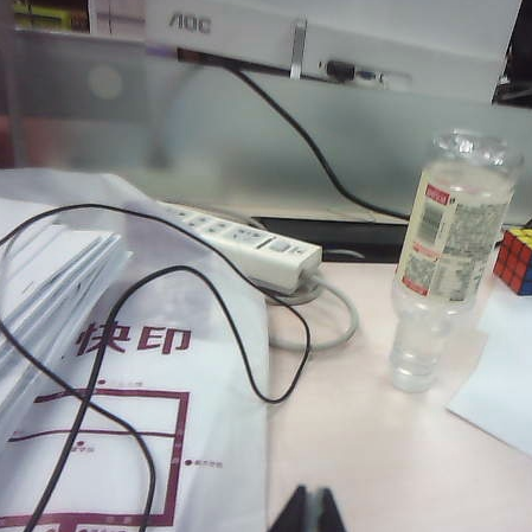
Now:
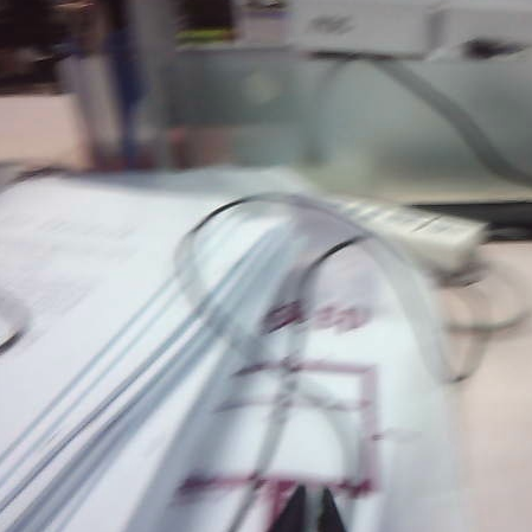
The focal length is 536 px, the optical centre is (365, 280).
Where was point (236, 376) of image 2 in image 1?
[41, 400]
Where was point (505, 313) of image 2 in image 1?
[332, 333]
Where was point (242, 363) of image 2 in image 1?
[49, 386]
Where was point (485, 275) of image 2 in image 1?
[319, 295]
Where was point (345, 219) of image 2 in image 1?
[185, 232]
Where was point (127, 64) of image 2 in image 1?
out of view
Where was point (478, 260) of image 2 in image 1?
[314, 279]
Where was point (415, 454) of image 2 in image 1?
[221, 477]
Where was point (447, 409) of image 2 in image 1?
[262, 430]
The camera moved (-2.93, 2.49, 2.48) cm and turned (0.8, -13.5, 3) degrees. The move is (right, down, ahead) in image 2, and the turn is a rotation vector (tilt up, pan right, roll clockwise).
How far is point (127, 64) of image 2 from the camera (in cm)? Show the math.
Match in image 1: out of view, so can't triangulate
Depth by eye: about 47.9 cm
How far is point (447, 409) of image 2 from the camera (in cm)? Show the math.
Match in image 1: (262, 430)
Lens distortion: small
With the camera's turn undone = (262, 430) rotated by (-0.8, 13.5, -3) degrees = (397, 438)
Parallax in x = 397 - 447 = -50 px
Pixels from centre = 397 - 365 = 32 px
Depth = (focal length * move right - pixels from centre * move ahead) / parallax = (536 * (-2.93) - 32 * 2.48) / (-50) = (-1570.48 - 79.36) / (-50) = -1649.84 / (-50) = 33.0 cm
